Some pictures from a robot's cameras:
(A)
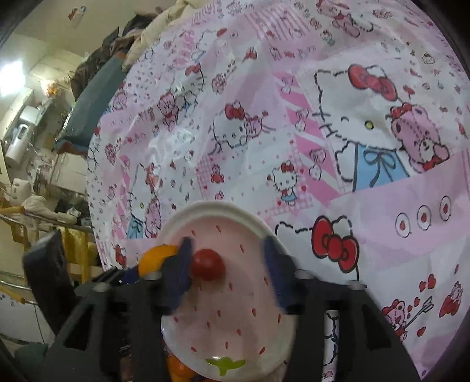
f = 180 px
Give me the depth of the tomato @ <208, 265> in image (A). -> About 16.6 cm
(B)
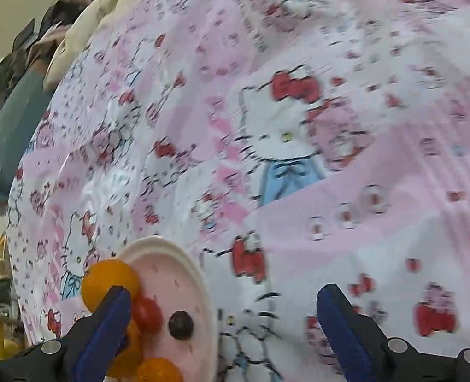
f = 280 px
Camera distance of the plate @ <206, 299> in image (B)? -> About 20.1 cm
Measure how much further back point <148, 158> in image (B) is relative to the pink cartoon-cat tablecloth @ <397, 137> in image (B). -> About 14.8 cm
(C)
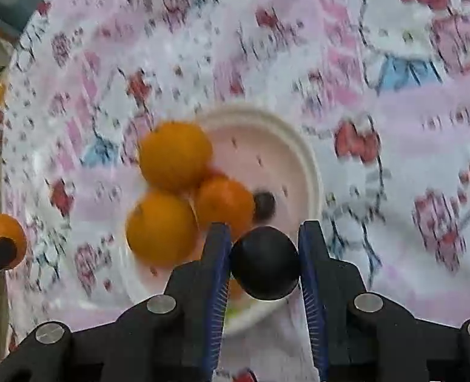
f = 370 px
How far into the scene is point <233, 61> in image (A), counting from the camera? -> About 21.7 cm
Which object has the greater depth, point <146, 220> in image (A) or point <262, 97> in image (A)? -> Point <146, 220> in image (A)
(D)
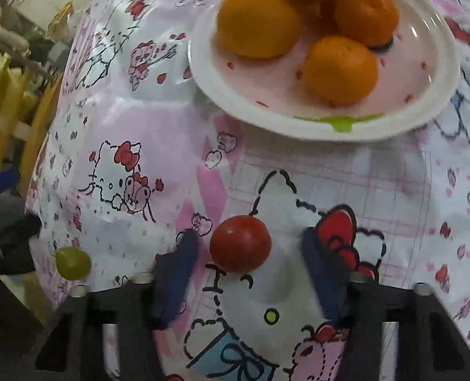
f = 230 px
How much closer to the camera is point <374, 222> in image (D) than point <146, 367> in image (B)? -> 9.3 cm
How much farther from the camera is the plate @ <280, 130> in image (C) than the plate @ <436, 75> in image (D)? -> 20.4 cm
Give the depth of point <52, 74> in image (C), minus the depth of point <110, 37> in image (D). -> 31.2 cm
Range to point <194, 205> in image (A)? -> About 18.8 cm
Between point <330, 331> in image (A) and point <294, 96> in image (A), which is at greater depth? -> Point <294, 96> in image (A)
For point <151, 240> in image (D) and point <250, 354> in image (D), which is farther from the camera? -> Point <151, 240> in image (D)
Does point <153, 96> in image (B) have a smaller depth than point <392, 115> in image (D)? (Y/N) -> N
